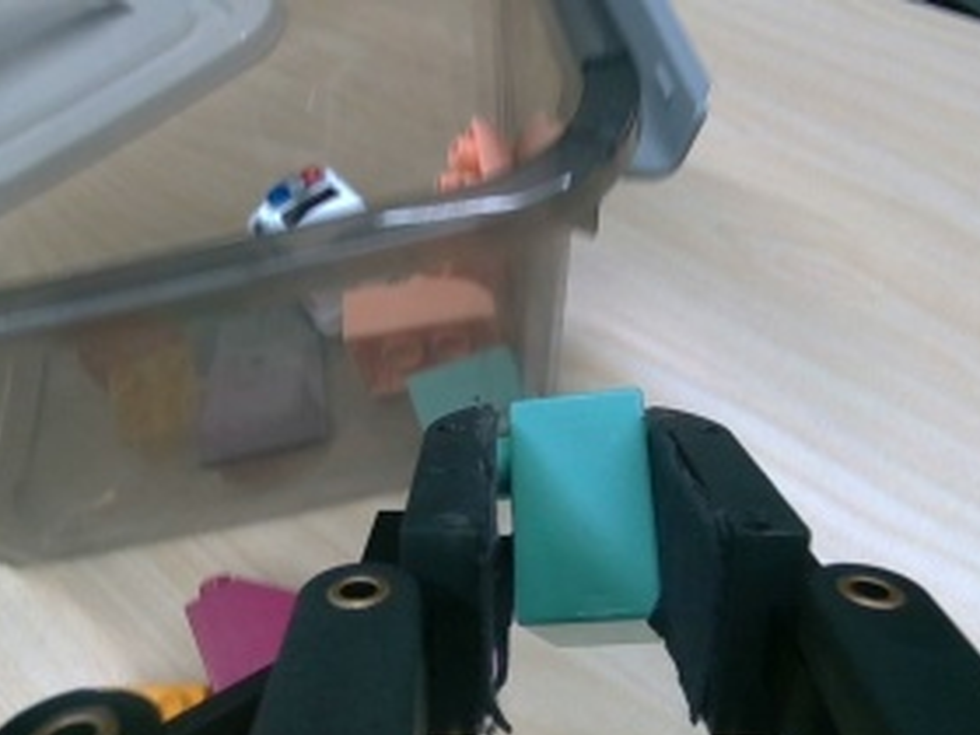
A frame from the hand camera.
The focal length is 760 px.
1.7 inches of clearance, enough for the teal block @ (582,509)?
(a) No
(b) Yes
b
how far away is the teal block @ (582,509) from the camera in this shot
(a) 3.8 inches
(b) 0.8 inches
(c) 1.7 inches
(d) 0.4 inches
a
